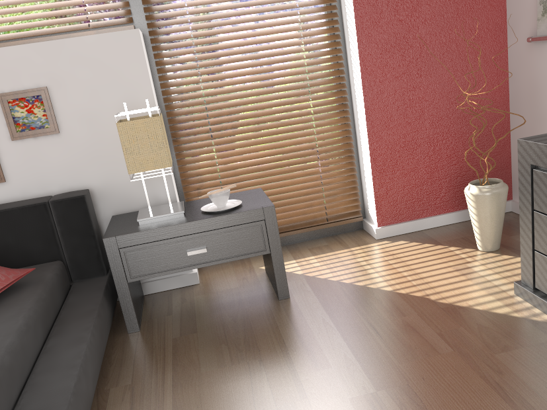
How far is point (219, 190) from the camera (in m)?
2.490
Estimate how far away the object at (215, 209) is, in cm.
253.2
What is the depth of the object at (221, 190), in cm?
251.5
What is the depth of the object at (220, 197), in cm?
252.2
